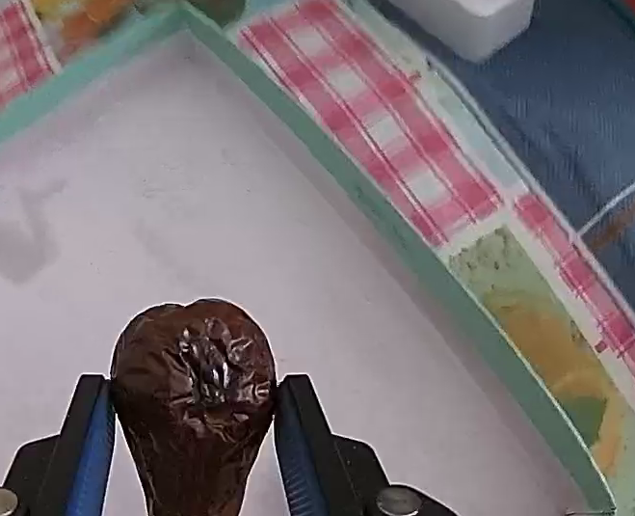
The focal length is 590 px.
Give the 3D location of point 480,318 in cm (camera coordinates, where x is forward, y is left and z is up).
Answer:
(16.4, -4.7, -1.7)

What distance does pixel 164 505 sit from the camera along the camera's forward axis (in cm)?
10.6

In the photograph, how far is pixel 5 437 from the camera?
0.17 metres

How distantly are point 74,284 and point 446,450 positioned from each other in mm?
138

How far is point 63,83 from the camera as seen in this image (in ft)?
0.66

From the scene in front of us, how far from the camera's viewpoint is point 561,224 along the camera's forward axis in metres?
0.21

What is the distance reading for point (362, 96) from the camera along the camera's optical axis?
0.23 meters

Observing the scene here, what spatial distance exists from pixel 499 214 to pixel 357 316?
66mm

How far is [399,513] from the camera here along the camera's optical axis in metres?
0.08

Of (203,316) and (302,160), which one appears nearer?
(203,316)

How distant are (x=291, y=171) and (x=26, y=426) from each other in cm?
12.9

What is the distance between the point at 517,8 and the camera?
23.0cm

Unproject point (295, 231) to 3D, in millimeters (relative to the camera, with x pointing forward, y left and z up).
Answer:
(202, 8, 9)

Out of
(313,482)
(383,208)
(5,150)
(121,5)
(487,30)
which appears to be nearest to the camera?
(313,482)

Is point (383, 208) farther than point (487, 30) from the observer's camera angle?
No

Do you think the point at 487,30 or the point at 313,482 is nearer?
the point at 313,482

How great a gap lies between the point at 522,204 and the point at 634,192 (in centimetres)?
5.0

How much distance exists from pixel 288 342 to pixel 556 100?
0.481ft

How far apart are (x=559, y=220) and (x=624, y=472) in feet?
0.30

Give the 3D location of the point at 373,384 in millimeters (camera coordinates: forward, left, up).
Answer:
(182, -18, -39)

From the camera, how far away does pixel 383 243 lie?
0.19m

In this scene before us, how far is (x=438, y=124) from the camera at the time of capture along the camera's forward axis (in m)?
0.22

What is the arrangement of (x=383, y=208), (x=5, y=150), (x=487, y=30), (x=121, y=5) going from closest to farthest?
(x=383, y=208), (x=5, y=150), (x=487, y=30), (x=121, y=5)
